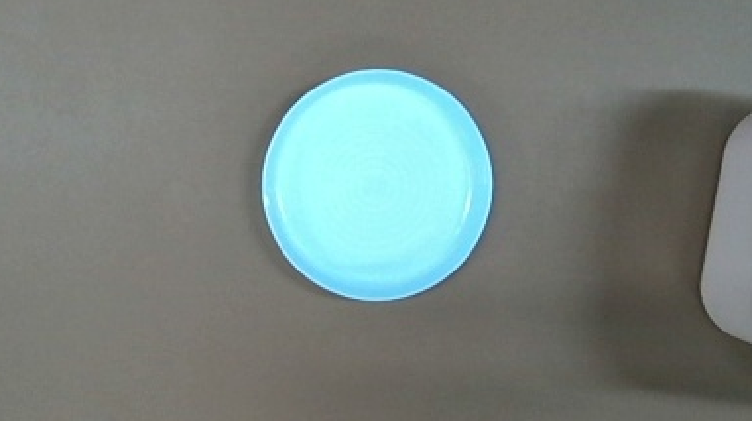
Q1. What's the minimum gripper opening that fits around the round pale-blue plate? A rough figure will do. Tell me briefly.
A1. roughly 19 cm

